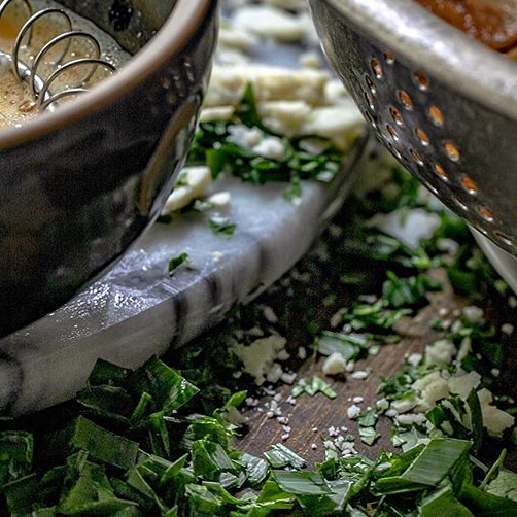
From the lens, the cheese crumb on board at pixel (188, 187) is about 58 centimetres away.
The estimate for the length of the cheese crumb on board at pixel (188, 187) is 2 centimetres.
